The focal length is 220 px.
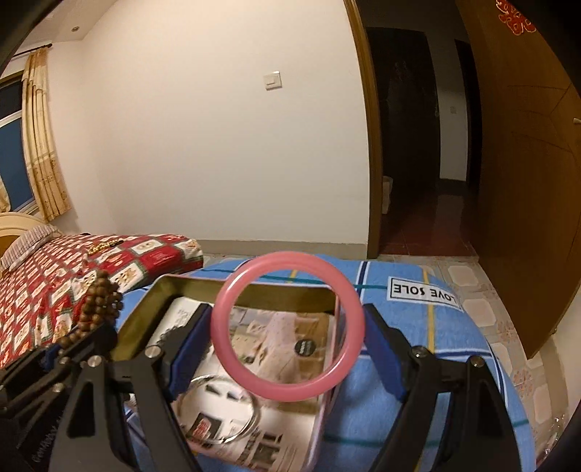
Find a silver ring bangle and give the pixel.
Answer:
[253, 419]

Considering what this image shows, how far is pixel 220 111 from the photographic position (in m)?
1.02

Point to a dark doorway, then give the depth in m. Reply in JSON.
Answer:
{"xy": [418, 145], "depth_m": 2.021}

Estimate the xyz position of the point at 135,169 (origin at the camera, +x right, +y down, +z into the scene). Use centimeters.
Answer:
(-112.6, -60.5, 134.8)

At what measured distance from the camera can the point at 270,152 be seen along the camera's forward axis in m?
1.09

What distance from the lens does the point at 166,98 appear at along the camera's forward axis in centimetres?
101.2

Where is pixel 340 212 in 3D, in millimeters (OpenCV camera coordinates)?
(309, -193, 1176)

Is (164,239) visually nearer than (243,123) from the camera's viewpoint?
Yes

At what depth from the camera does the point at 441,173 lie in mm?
2119

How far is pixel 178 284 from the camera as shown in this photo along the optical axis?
234 millimetres

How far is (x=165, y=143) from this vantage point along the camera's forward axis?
1.19 m

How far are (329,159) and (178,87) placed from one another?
1.01 m

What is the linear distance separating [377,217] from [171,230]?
1444mm

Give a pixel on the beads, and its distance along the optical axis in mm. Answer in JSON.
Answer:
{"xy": [100, 305], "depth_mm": 104}

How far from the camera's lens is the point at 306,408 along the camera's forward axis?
0.13 metres

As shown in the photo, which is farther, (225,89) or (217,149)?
(217,149)

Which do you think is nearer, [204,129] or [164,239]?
[164,239]

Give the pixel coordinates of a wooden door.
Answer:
(527,182)

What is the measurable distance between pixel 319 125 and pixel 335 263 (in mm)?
930

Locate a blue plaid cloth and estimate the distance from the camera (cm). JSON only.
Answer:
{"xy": [418, 327], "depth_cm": 16.5}

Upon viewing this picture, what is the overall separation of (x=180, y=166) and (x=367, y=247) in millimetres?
1267

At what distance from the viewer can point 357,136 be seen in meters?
0.93

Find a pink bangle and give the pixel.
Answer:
(349, 349)
